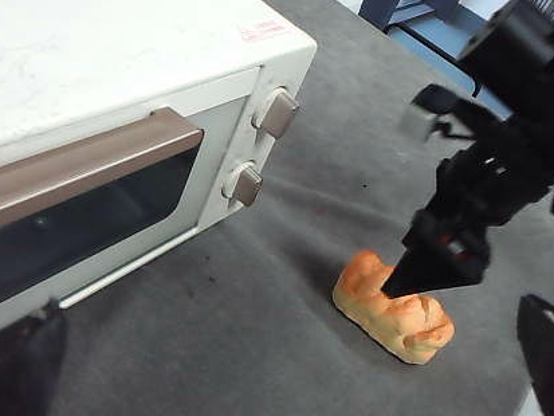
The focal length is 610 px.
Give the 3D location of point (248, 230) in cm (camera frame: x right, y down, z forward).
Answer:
(-2.6, 2.1, 57.4)

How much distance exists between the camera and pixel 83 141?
29.9 centimetres

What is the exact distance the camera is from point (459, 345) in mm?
569

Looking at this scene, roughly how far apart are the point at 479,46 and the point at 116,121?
23.6 cm

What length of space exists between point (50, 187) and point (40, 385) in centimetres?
17.2

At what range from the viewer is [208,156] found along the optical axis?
1.417ft

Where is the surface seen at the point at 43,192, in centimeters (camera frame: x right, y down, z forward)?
(-10.1, -0.7, 26.7)

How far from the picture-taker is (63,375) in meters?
0.417

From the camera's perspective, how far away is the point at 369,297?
20.14 inches

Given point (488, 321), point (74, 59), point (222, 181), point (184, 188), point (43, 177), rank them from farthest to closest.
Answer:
point (488, 321)
point (222, 181)
point (184, 188)
point (74, 59)
point (43, 177)

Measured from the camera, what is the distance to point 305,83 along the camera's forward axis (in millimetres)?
805

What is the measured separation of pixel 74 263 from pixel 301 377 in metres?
0.195

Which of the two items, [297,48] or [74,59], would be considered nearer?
[74,59]

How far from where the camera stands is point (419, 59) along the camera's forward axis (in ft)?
3.261

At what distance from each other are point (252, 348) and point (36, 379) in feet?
1.250

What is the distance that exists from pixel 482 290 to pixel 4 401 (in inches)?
23.38

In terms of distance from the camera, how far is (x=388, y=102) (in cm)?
85.3

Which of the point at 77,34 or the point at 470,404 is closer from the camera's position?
the point at 77,34

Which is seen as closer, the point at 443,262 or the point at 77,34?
the point at 77,34

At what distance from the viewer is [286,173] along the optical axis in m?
0.655

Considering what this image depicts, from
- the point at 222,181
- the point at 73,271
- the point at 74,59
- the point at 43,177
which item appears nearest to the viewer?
the point at 43,177

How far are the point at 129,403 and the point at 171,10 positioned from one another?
0.854 feet

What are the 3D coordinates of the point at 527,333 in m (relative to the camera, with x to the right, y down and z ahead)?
(0.047, 0.023, 0.115)
